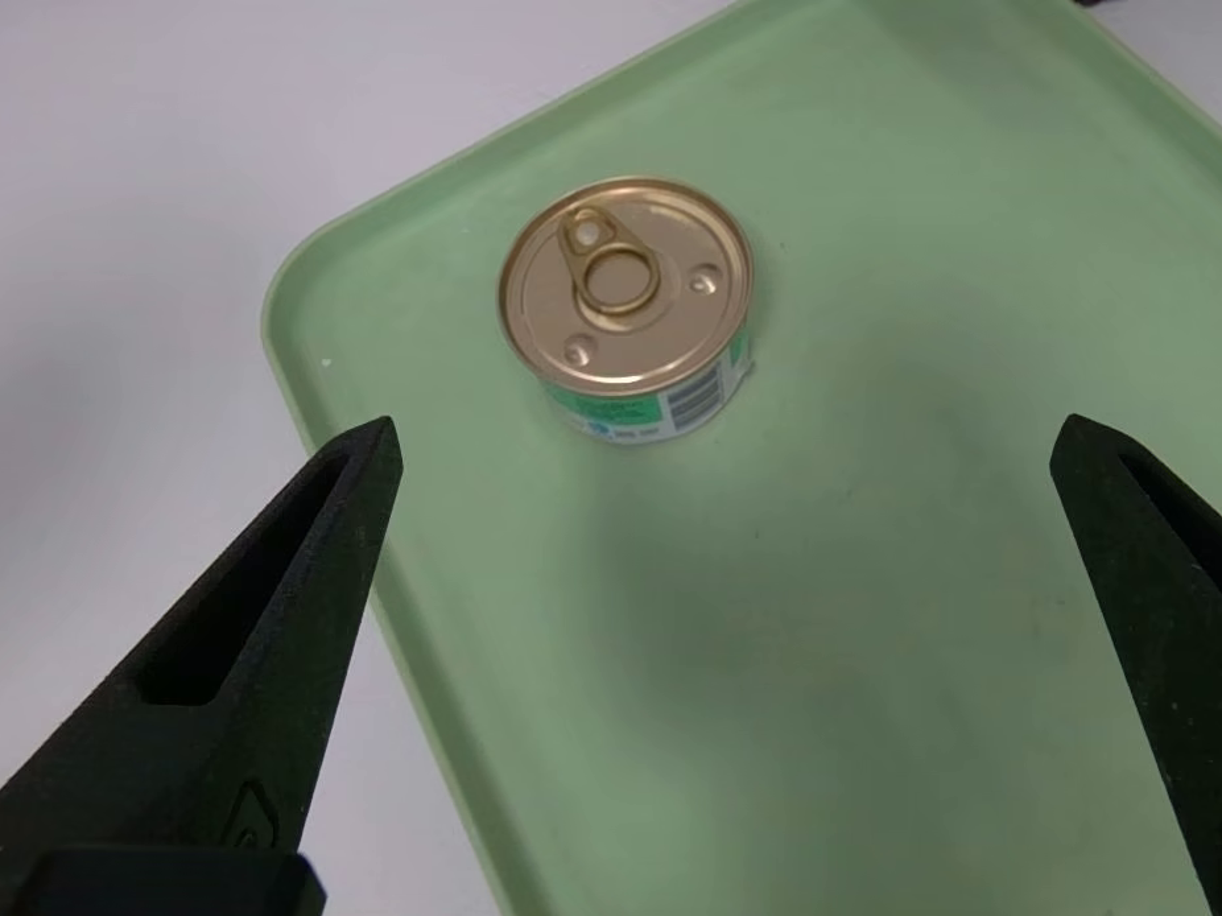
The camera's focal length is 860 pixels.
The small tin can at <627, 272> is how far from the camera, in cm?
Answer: 22.5 cm.
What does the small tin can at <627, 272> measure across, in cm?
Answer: 6.4 cm.
